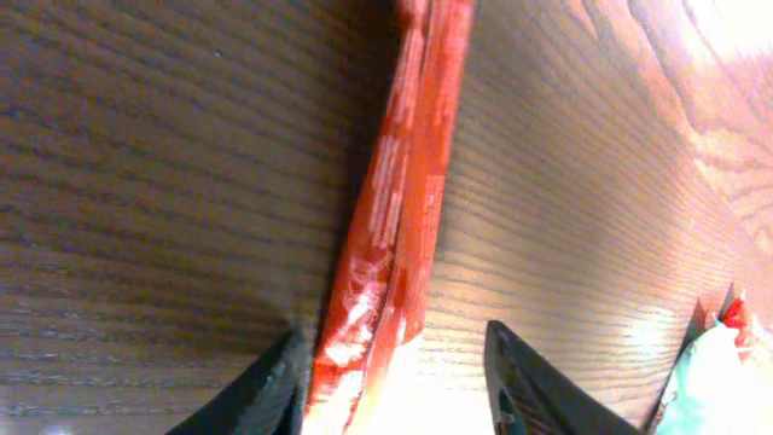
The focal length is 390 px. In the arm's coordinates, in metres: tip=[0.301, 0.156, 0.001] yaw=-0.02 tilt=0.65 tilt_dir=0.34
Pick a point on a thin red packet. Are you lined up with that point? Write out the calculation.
Thin red packet: pixel (393, 218)
Where the gripper would land if lowered straight down: (378, 356)
Gap right in the image ≈ 0.004 m
Gap up in the image ≈ 0.035 m
Image right, in the arm's axes = (cos(yaw), sin(yaw)) = (cos(-0.02), sin(-0.02)) = (1.000, -0.020)
Image up, in the arm's axes = (-sin(yaw), cos(yaw)) = (0.020, 1.000)
Move = gap right × image right + gap up × image up = 0.004 × (1.000, -0.020) + 0.035 × (0.020, 1.000) = (0.005, 0.035) m
New position = tip + move = (0.301, 0.156) + (0.005, 0.035) = (0.306, 0.191) m
Distance to move = √(0.005² + 0.035²) = 0.035 m
Lined up (within 0.02 m)? 0.035 ≥ 0.02, so no
